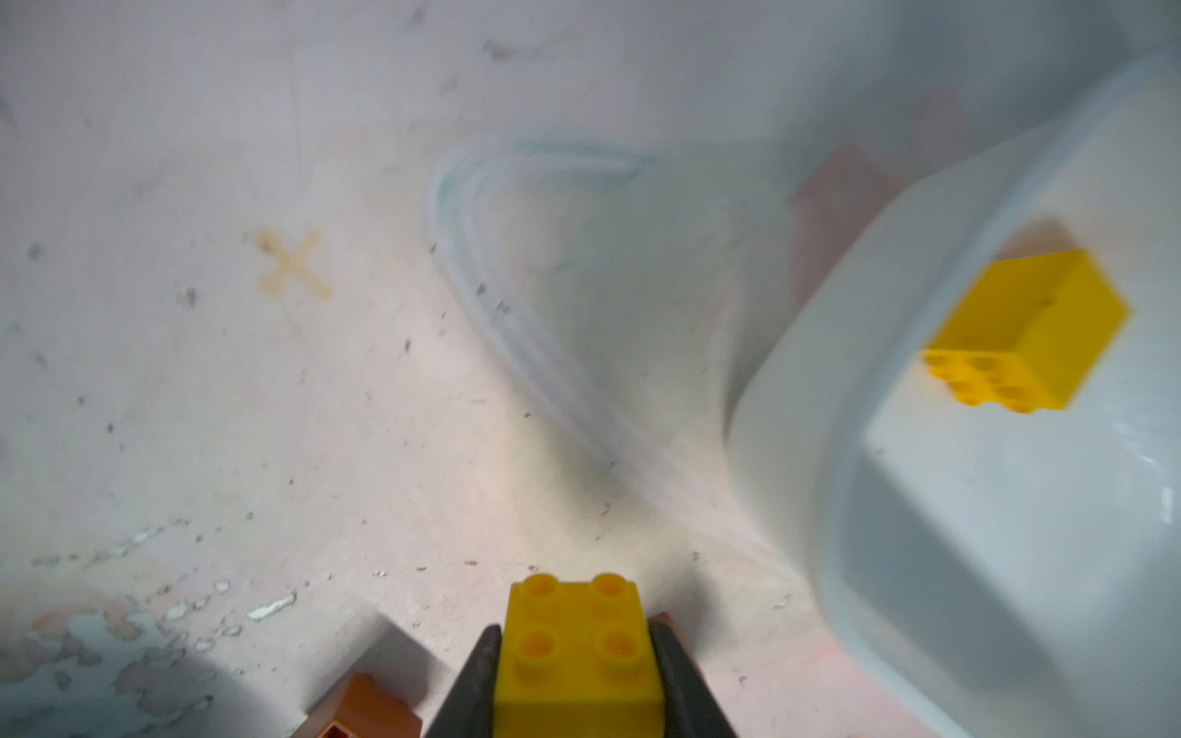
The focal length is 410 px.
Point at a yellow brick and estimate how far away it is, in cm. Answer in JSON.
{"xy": [576, 672], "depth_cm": 7.5}
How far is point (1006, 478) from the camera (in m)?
0.178
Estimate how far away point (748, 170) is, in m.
0.143
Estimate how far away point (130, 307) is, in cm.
12.0
